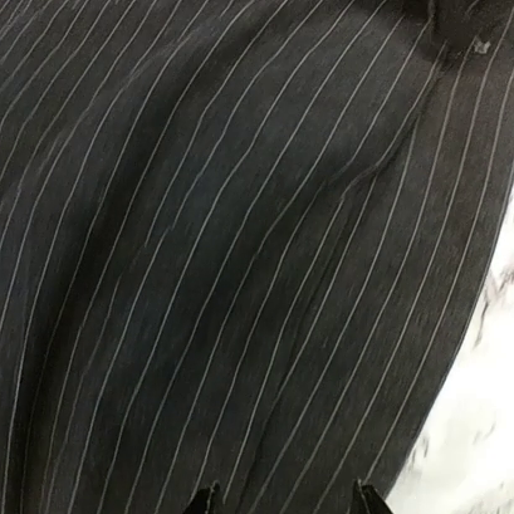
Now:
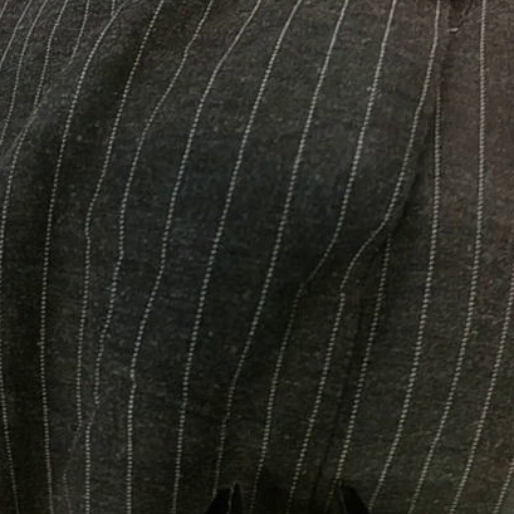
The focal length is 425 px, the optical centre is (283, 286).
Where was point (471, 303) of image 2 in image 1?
[416, 227]
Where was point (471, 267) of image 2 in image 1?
[421, 203]
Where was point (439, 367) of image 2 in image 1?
[394, 256]
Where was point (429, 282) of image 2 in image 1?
[396, 205]
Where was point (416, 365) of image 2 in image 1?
[381, 250]
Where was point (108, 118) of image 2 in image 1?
[230, 62]
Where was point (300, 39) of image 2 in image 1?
[352, 56]
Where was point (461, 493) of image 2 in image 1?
[398, 349]
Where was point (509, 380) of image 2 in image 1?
[435, 277]
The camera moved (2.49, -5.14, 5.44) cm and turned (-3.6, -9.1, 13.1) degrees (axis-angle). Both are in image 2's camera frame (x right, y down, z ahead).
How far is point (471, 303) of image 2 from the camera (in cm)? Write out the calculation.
Same point in image 1: (416, 227)
Lens distortion: too large to triangulate
Estimated depth ≈ 9.1 cm
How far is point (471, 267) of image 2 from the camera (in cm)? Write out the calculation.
Same point in image 1: (421, 203)
Lens distortion: too large to triangulate
Estimated depth ≈ 9.1 cm
